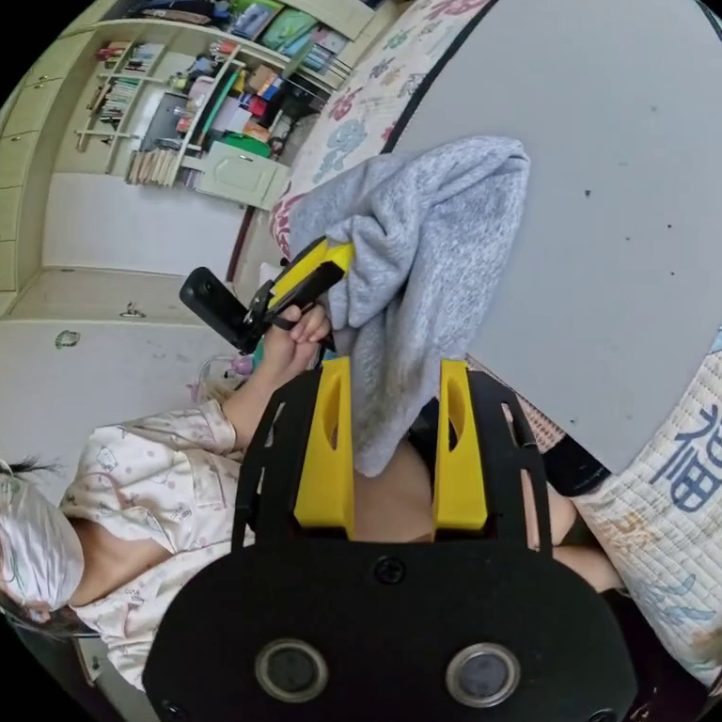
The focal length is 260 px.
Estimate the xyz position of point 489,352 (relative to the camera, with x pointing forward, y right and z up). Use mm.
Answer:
(293, 154, 12)

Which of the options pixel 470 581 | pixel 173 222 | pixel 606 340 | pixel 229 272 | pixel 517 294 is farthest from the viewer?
pixel 229 272

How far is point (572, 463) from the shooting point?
0.22 metres

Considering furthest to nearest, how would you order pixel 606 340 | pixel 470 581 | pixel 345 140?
pixel 345 140
pixel 606 340
pixel 470 581

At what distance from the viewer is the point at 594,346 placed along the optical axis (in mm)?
204

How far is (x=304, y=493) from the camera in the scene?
0.07 meters

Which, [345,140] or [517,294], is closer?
[517,294]

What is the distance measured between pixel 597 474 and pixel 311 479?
1.016 feet

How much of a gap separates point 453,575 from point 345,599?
0.02m

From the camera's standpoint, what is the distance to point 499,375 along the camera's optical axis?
0.27 m

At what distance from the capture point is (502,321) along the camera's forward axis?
281 millimetres

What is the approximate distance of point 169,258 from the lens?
3162 mm

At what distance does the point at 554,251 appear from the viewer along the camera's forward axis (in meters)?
0.23

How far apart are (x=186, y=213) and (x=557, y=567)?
4.34m

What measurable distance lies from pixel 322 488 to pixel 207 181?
11.029ft

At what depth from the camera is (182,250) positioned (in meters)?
3.22

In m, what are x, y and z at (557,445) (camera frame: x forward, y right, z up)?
(0.234, 0.220, -0.095)

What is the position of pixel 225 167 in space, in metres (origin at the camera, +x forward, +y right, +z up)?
(2.224, -1.520, 2.065)

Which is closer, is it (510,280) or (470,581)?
(470,581)

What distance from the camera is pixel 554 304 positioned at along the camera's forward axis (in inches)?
9.32

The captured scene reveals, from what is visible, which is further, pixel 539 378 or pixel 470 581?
pixel 539 378

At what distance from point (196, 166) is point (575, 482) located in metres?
3.50

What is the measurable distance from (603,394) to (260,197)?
3.49m
